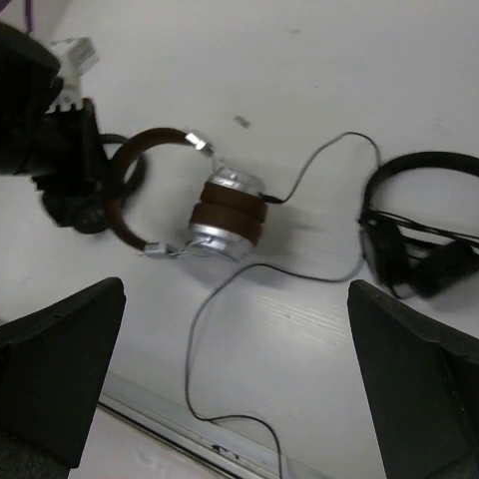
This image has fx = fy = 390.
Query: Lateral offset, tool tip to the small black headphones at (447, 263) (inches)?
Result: Just about 7.1in right.
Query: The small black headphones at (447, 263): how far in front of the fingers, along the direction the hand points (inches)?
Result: The small black headphones at (447, 263) is 4.9in ahead.
